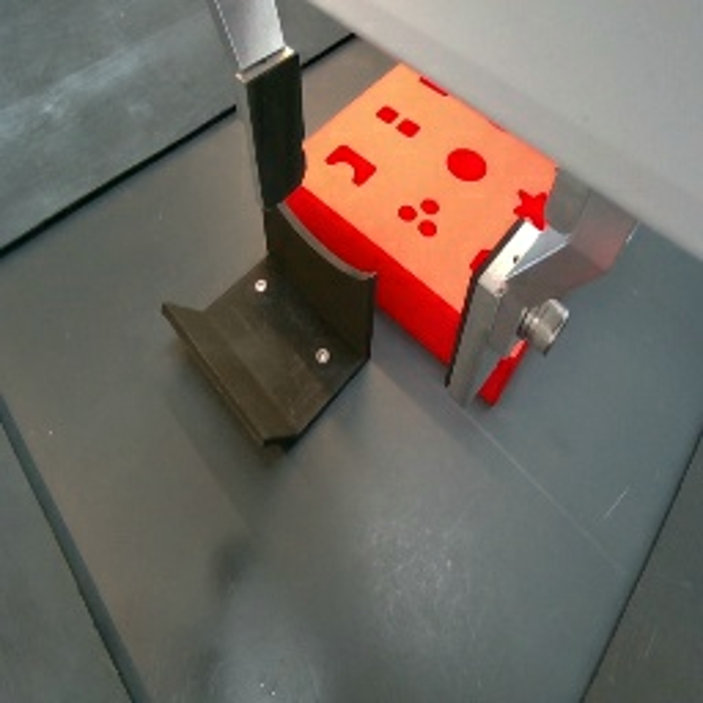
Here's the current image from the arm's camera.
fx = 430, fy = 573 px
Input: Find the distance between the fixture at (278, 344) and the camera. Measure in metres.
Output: about 0.339 metres
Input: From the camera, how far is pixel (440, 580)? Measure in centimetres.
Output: about 27.0 centimetres
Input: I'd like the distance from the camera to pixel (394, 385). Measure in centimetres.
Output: about 33.3 centimetres
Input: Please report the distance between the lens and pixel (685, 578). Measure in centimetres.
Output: about 25.0 centimetres
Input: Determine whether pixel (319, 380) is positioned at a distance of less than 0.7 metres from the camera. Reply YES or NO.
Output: YES
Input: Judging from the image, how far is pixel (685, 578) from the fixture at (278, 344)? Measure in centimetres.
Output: about 28.7 centimetres
